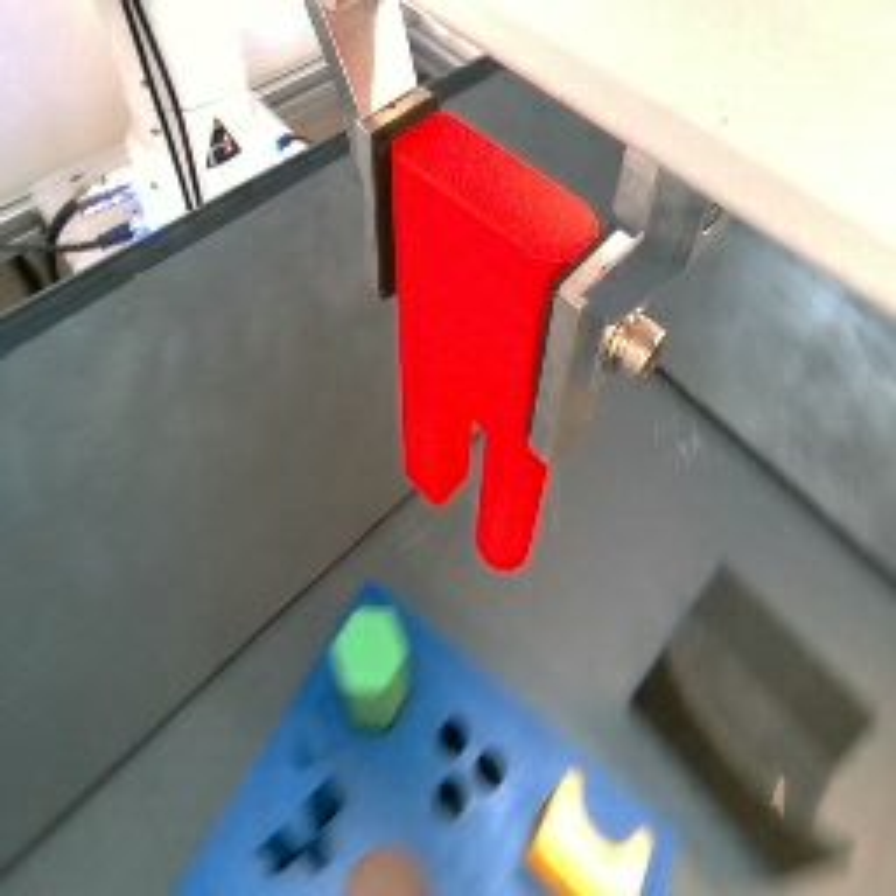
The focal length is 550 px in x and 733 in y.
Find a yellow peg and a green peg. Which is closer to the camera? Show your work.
Yellow peg: pixel (589, 841), depth ≈ 26.9 cm
Green peg: pixel (372, 659), depth ≈ 30.9 cm
Comparison: 26.9 < 30.9
Answer: yellow peg
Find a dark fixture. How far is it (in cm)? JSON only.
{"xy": [750, 715], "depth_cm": 39.1}
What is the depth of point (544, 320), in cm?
11.8
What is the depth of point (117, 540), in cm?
36.1
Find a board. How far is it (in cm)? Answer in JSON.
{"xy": [302, 827], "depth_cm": 32.0}
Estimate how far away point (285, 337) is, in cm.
41.0
